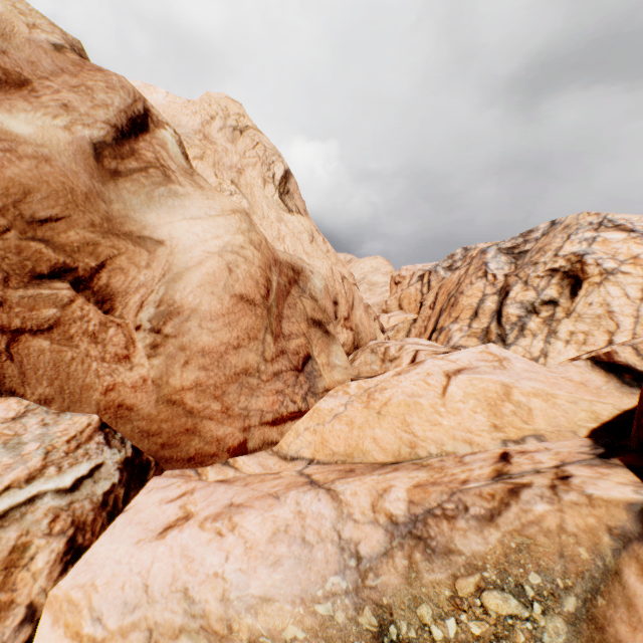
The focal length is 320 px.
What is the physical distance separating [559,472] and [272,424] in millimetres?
6779

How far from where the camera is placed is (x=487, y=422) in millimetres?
7684

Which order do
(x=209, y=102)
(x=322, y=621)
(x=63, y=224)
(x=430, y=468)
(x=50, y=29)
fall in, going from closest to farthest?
1. (x=322, y=621)
2. (x=430, y=468)
3. (x=63, y=224)
4. (x=50, y=29)
5. (x=209, y=102)

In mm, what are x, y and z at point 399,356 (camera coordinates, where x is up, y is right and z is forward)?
(-1282, 2880, 11891)

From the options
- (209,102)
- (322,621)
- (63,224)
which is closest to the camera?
(322,621)

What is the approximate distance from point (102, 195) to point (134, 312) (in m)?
3.01

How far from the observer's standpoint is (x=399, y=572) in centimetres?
441

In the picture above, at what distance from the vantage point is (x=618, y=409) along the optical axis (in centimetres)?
702

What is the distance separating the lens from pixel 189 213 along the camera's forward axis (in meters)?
8.66

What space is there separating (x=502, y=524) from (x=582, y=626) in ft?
3.57

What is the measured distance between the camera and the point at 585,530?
3.79 m

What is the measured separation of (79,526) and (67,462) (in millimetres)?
1163

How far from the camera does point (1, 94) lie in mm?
7137

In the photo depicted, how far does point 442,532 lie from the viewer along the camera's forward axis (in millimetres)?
4461

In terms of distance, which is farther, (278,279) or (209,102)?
(209,102)

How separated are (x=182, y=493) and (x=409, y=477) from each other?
191 inches

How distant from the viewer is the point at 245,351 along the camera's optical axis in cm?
845

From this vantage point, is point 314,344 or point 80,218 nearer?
point 80,218

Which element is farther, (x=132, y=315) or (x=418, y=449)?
(x=418, y=449)

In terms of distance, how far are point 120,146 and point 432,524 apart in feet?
34.4

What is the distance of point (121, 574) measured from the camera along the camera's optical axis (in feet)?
17.0

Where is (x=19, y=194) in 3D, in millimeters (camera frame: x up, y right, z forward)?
(2565, -6093, 6488)

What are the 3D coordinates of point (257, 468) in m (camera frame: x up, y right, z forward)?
(-3.97, -1.72, 8.68)
